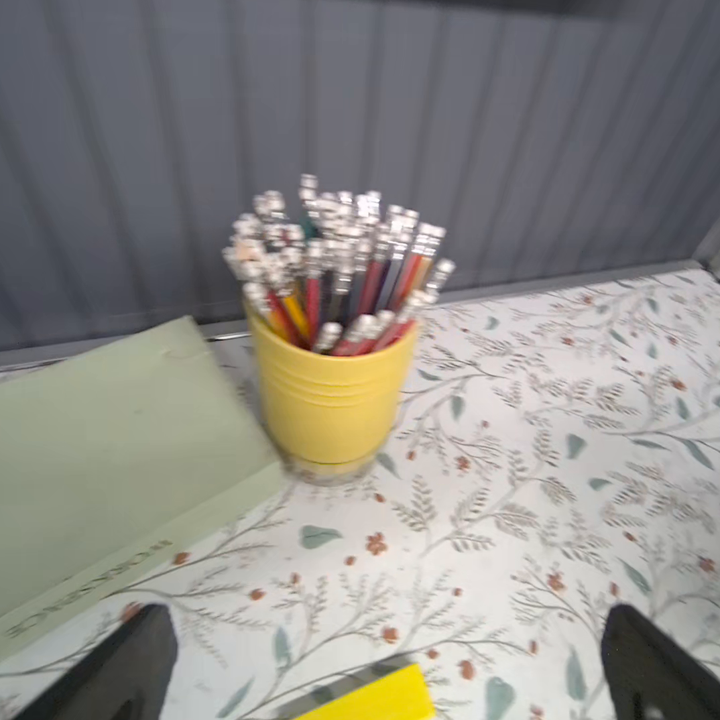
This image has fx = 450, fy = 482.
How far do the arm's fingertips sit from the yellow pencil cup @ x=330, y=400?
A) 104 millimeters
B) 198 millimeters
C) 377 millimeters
B
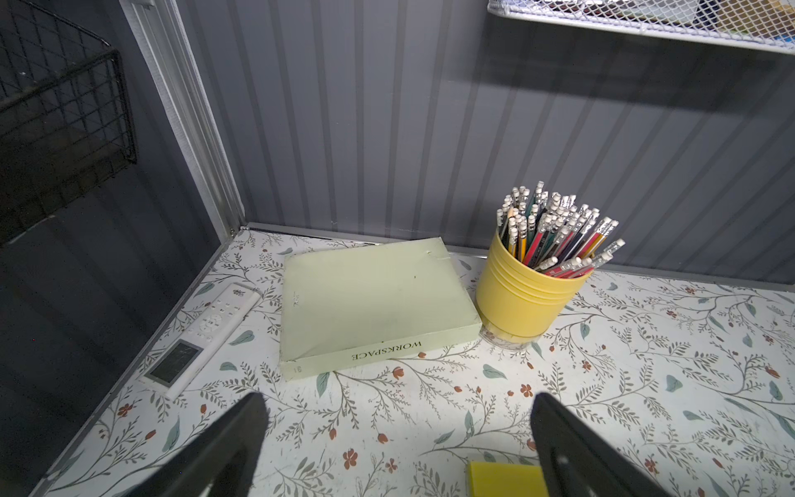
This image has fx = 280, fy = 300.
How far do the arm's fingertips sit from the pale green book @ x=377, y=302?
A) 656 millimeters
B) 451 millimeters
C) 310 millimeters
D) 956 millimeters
C
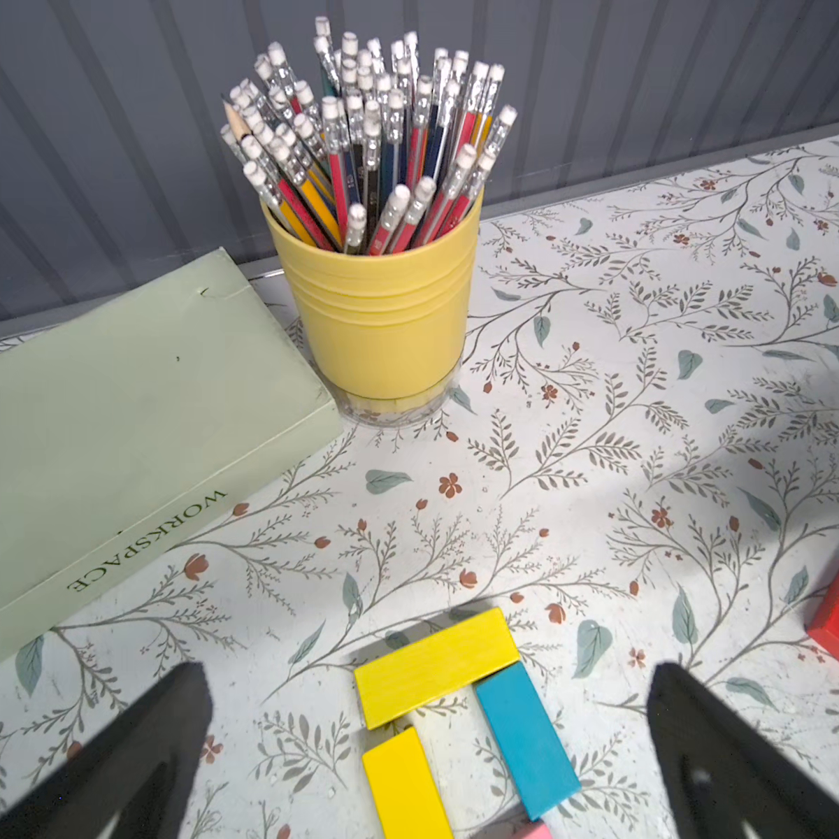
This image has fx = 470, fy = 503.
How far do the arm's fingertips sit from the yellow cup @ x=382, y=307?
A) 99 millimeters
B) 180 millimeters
B
